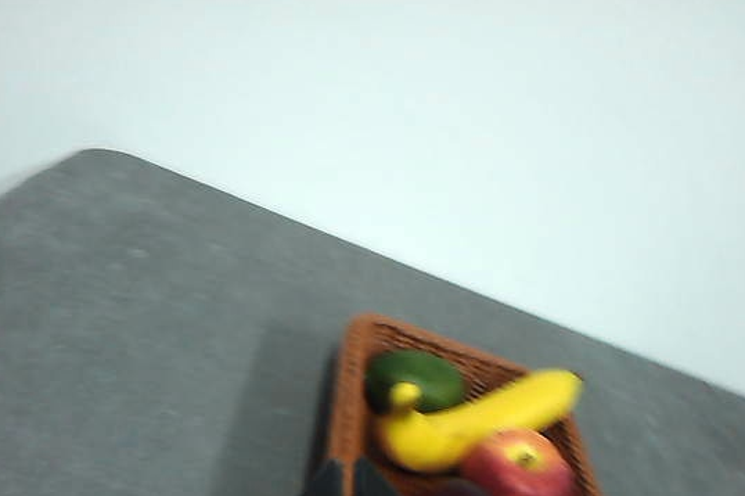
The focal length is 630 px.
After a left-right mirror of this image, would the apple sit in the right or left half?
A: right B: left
B
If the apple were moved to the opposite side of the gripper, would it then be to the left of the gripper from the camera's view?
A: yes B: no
A
